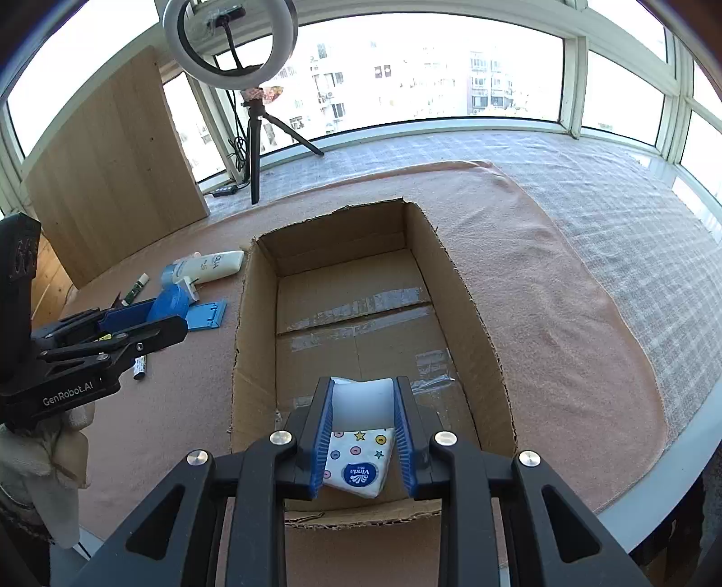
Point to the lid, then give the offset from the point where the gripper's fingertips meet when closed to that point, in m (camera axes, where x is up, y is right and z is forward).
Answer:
(169, 304), offset (0.043, -0.132, 0.028)

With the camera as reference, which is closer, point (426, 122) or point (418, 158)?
point (418, 158)

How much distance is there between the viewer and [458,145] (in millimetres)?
480

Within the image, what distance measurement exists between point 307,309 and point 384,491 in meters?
0.184

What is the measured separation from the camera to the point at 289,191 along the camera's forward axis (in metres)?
0.458

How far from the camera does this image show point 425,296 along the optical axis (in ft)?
0.859

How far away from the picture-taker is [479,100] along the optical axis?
497 millimetres

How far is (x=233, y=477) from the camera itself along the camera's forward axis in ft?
0.203

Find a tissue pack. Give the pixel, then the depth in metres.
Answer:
(357, 465), 0.159 metres

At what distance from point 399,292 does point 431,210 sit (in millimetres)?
153

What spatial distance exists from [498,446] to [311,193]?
0.436 m

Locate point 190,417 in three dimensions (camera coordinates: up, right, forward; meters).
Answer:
(-0.108, -0.178, 0.234)

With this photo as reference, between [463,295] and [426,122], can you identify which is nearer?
[463,295]

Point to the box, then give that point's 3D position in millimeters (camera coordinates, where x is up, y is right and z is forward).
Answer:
(474, 316), at (-2, 76, 178)

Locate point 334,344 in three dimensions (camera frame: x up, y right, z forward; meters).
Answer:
(-0.029, -0.025, 0.252)

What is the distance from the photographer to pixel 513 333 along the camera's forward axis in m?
0.230

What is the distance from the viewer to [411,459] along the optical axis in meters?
0.069

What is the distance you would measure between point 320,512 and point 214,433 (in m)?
0.129

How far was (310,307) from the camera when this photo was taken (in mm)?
281

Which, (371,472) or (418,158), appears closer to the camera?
(371,472)
